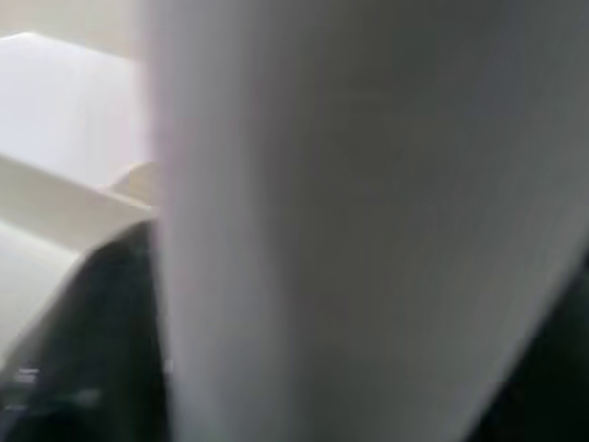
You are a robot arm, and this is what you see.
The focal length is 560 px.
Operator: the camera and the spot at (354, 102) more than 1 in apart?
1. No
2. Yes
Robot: 2
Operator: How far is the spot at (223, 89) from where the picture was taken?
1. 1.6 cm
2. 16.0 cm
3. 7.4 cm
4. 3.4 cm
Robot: 3
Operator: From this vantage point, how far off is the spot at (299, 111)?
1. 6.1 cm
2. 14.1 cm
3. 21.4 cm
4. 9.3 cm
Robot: 1
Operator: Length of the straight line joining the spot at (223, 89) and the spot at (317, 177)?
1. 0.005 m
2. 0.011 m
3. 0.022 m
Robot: 3
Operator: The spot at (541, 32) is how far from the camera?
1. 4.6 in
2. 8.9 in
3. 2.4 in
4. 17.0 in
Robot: 3
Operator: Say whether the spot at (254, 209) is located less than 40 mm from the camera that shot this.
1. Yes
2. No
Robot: 2
